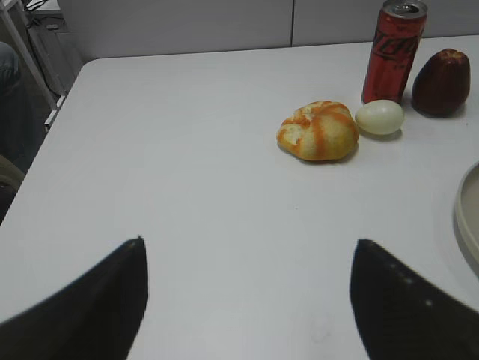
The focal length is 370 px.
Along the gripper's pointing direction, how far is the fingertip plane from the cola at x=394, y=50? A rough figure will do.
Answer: 40 centimeters along the approach axis.
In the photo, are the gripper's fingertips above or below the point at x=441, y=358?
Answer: The gripper's fingertips appear above the point at x=441, y=358 in the photo.
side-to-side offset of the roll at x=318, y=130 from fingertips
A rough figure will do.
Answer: 9 centimeters right, approximately.
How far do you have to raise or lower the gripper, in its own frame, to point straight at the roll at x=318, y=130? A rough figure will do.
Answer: It's 4 centimeters down.
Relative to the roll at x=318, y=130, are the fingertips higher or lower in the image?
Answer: In the image, the fingertips appear lower than the roll at x=318, y=130.
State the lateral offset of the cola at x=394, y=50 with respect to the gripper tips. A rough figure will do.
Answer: It comes to 19 centimeters right.
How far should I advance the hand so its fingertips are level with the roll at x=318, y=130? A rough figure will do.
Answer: Roughly 35 centimeters ahead of the tips.
